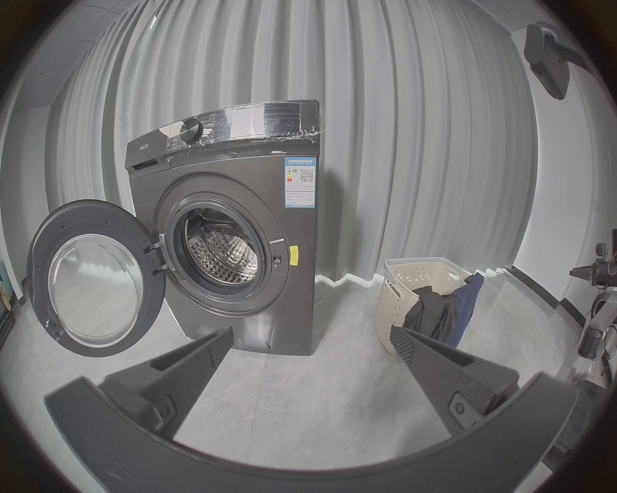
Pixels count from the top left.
What's the camera depth reading for the point at x=351, y=364? No need to be exact. Reply in plain English. 23in or so.
Report the depth value at the point at x=190, y=222. No need to be exact. Reply in plain English. I'd estimate 24in.
what depth is the point at x=282, y=272 at
No need to be exact. Reply in plain English. Roughly 18in.
distance from camera to the point at x=190, y=315? No need to be exact. Reply in plain English. Its depth is about 22in.
